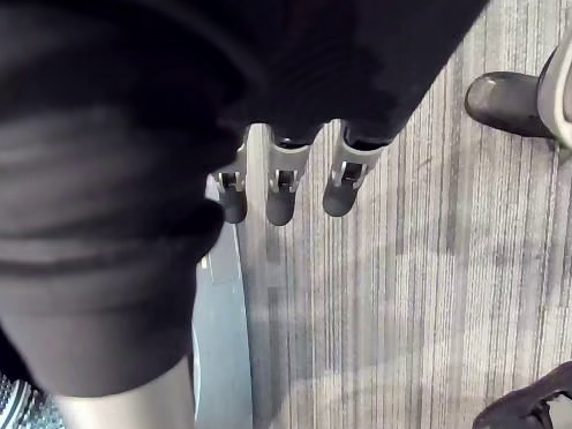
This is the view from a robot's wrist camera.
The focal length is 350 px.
I'm trying to figure out if point (376, 404) or point (562, 286) is closer to the camera. Which?

Point (562, 286)

Give the depth of point (249, 98) relative to the camera. Roughly is fine.

~7 centimetres

Tell me the distance between the camera and point (142, 423). Roughly is fine.

~6 centimetres

Compare the depth of point (317, 325) and point (140, 428). Which is farther?

Point (317, 325)

Estimate the camera's range to point (271, 238). Roughly is fine.

~68 centimetres

